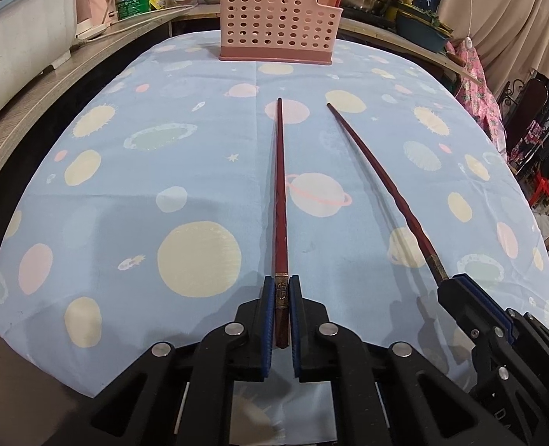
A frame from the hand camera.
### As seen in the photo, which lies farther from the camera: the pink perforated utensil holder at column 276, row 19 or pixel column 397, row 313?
the pink perforated utensil holder at column 276, row 19

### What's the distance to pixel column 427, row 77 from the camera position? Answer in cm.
40.2 centimetres

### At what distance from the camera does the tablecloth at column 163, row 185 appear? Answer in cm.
16.8 centimetres

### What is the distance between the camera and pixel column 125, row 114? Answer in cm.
21.9 centimetres

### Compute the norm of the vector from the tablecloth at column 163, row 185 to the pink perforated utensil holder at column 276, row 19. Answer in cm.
29.2 centimetres

